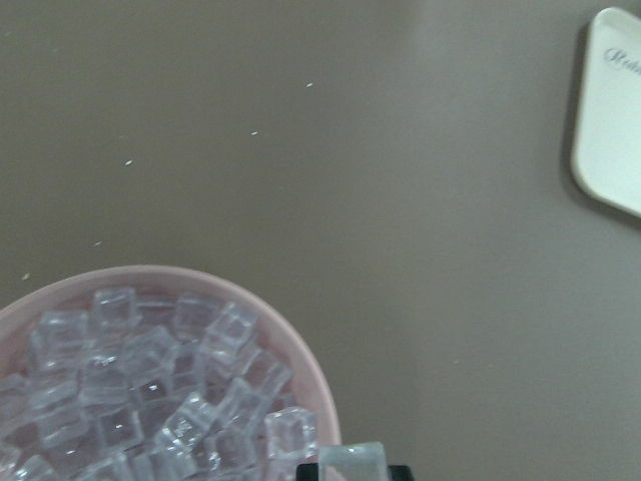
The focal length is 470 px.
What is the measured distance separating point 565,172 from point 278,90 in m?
0.281

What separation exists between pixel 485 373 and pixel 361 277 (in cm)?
12.9

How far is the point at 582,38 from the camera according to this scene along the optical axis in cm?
48.8

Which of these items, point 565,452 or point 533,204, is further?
point 533,204

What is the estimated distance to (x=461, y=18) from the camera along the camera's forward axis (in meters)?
0.447

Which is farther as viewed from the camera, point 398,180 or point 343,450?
point 398,180

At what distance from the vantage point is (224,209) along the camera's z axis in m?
0.345

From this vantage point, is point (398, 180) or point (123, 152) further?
point (398, 180)

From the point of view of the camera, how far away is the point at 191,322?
0.259 meters

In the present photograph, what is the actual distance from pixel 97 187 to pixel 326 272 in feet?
0.568

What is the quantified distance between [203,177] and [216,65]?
3.70 inches

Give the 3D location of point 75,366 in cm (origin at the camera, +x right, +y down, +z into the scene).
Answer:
(-12.7, 6.4, 24.1)

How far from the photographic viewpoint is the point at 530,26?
0.470m

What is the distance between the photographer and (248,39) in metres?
0.379

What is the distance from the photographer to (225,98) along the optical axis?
1.191 ft

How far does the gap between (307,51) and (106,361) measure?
286 mm

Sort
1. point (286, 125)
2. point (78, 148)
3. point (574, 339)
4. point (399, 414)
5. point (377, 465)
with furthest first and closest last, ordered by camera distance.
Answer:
point (574, 339), point (286, 125), point (399, 414), point (78, 148), point (377, 465)

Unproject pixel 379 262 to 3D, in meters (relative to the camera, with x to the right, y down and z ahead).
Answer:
(0.046, 0.015, 0.371)

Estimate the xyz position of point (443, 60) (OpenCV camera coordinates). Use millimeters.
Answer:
(113, -169, 431)

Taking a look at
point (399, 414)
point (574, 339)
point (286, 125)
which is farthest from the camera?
point (574, 339)

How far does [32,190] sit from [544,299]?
1.343 ft

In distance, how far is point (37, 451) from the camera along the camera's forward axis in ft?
0.782

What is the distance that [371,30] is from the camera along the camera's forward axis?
41.5cm
